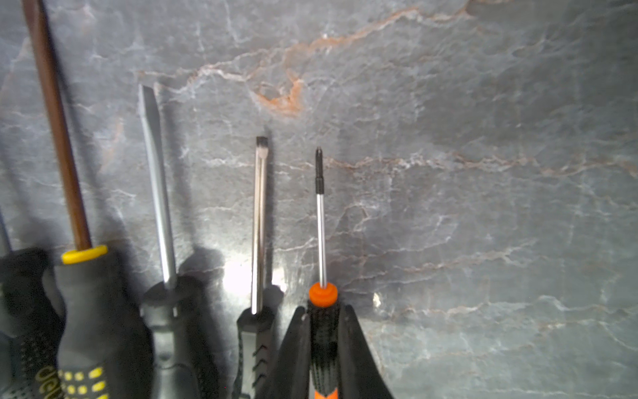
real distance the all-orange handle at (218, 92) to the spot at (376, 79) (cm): All-orange handle not visible.
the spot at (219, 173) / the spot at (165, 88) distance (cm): 3.6
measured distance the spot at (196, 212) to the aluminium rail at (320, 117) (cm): Can't see any aluminium rail.
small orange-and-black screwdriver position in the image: (321, 234)
